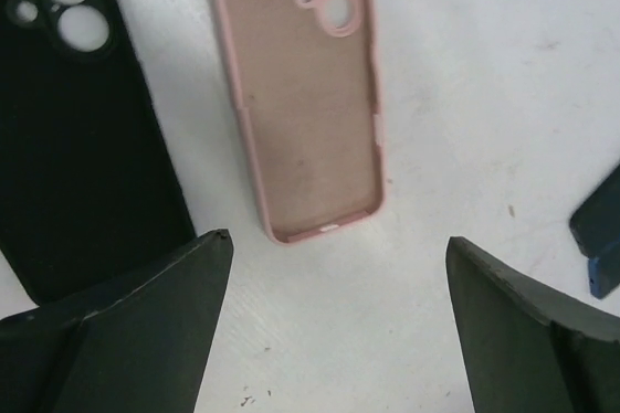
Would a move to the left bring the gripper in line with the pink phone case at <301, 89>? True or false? True.
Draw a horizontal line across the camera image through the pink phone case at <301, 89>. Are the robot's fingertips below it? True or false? True.
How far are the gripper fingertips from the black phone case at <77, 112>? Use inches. Estimated at 4.9 inches.
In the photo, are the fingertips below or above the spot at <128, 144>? In the photo, the fingertips are below the spot at <128, 144>.
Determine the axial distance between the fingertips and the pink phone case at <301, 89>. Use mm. Around 102 millimetres to go.
